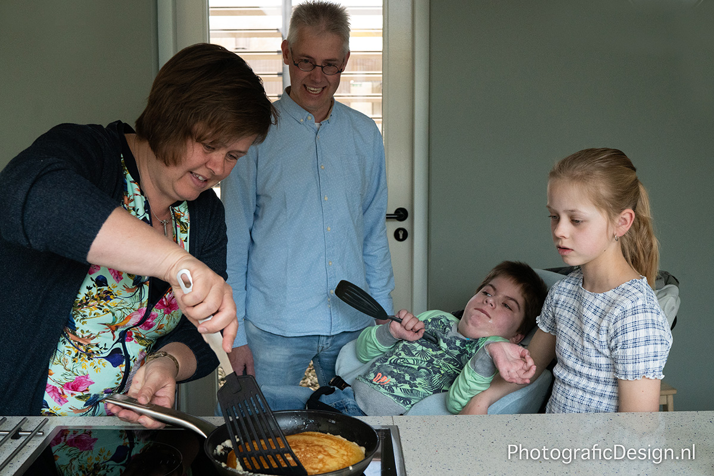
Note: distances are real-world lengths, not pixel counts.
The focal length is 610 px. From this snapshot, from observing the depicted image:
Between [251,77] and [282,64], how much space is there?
5.36 feet

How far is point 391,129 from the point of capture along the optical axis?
2631 mm

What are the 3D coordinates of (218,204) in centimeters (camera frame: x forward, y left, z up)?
(129, 29, 7)

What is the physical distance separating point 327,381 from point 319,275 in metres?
0.37

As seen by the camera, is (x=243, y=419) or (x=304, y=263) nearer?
(x=243, y=419)

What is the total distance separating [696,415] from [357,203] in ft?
3.81

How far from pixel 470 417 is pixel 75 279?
70 cm

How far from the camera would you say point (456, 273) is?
2592 millimetres

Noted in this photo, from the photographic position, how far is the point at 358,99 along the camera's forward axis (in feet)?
8.71

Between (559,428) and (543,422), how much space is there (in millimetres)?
30

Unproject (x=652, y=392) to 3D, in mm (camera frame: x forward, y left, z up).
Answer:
(1269, -614, -321)

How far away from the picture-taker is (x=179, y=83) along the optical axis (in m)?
1.02

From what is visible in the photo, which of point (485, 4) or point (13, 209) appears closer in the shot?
point (13, 209)

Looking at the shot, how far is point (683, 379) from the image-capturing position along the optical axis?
8.42 feet

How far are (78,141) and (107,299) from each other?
0.28 m

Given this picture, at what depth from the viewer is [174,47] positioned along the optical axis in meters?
2.52

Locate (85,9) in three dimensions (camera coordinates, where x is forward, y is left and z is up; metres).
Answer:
(2.32, 1.03, 0.87)

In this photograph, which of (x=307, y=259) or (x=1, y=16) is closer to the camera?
(x=307, y=259)

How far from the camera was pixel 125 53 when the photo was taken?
7.77ft

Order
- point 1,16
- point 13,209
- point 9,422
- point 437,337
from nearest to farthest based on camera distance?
point 13,209 → point 9,422 → point 437,337 → point 1,16

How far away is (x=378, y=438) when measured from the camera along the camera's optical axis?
837 millimetres

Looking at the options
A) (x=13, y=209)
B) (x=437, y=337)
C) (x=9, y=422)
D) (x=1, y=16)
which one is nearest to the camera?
(x=13, y=209)

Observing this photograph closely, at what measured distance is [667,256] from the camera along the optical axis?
2.56 meters
